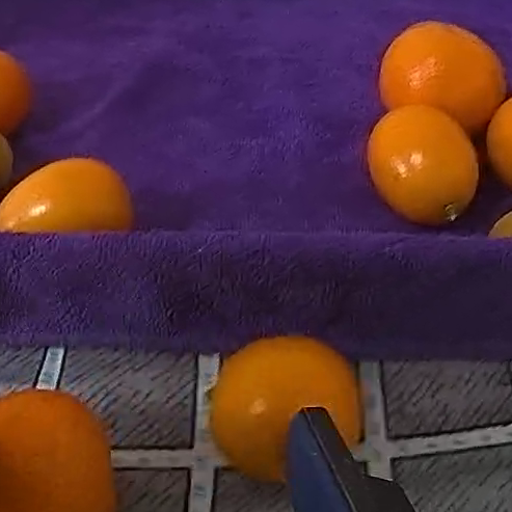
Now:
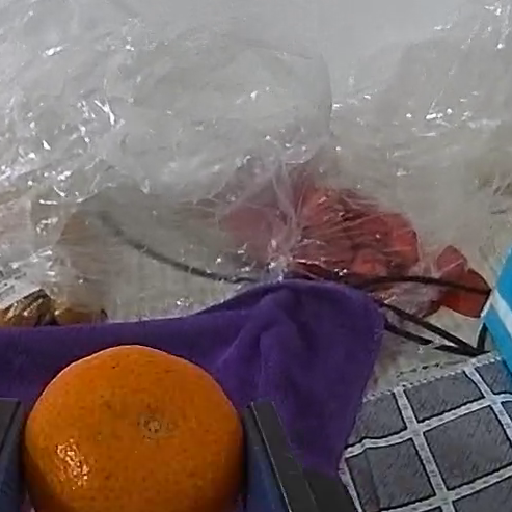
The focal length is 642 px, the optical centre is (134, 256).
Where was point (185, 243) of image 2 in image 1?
out of view
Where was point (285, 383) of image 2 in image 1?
out of view
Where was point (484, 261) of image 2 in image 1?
out of view
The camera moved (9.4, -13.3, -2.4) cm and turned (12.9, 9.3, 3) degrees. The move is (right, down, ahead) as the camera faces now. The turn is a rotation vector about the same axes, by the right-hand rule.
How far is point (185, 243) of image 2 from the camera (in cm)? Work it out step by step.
In image 1: out of view, so can't triangulate
Depth ~ 35.0 cm
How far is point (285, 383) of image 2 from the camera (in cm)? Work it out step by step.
In image 1: out of view, so can't triangulate
Depth ~ 27.8 cm
